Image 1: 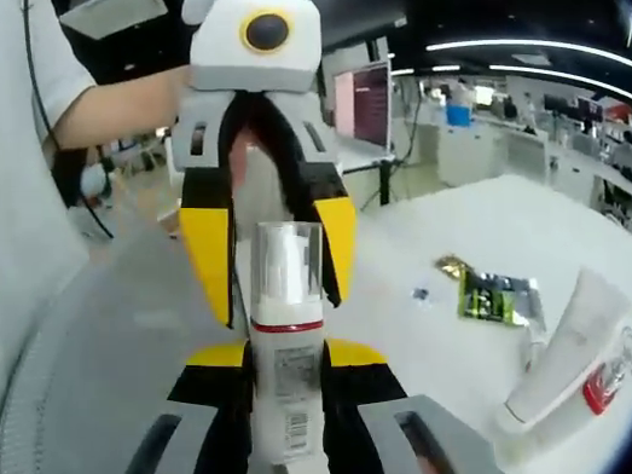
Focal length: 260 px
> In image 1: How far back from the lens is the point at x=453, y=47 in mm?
3346
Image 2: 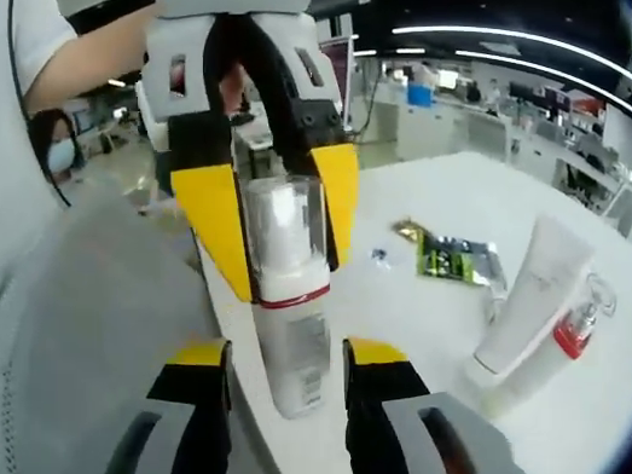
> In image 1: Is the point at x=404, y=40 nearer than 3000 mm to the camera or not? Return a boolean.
False
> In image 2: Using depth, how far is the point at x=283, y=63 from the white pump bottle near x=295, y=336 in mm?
115
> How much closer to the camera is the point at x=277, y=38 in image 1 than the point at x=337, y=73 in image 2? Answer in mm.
455
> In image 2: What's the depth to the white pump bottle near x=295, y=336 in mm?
93
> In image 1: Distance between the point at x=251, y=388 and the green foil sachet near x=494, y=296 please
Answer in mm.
397
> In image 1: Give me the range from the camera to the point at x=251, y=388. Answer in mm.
86
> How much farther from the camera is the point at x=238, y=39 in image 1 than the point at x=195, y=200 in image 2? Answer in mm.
26
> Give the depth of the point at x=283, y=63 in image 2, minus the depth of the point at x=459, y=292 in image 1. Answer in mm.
-263
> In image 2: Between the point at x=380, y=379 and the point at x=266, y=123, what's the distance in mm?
773
